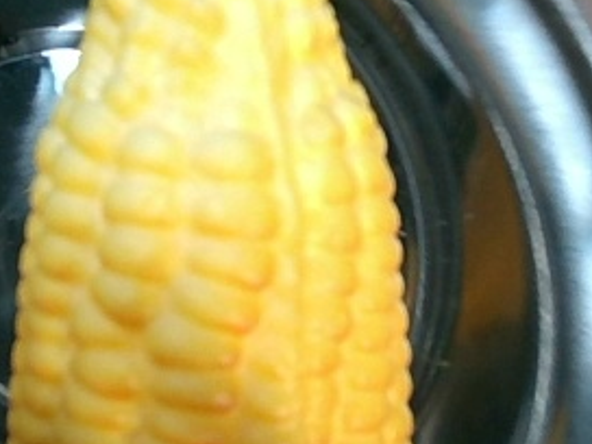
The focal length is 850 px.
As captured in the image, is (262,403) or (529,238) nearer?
(262,403)

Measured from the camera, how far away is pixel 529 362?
0.171m

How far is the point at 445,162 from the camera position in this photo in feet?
0.589

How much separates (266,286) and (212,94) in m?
0.021

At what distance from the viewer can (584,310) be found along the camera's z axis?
16.0 centimetres

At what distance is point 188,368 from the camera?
8.8 cm

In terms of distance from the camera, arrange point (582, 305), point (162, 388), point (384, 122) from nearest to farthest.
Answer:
point (162, 388) < point (582, 305) < point (384, 122)

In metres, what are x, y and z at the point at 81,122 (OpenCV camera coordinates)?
(-0.023, -0.011, 0.092)

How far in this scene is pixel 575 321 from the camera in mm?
161

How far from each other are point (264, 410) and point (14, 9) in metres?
0.157

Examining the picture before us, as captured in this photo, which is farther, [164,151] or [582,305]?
[582,305]

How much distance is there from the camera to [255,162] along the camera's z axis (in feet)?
0.296

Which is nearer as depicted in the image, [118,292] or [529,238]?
[118,292]

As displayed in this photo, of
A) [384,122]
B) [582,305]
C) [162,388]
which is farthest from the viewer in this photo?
[384,122]

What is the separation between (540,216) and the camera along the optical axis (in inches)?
6.22

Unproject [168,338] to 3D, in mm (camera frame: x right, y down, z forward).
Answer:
(-13, 12, 88)

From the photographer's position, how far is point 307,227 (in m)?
0.092

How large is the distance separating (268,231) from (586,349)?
0.095 meters

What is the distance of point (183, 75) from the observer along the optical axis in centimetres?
9.1

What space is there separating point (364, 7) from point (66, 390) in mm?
99

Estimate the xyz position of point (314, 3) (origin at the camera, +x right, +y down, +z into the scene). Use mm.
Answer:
(2, -26, 99)

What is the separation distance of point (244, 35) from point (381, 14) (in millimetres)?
72

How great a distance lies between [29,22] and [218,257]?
0.150m
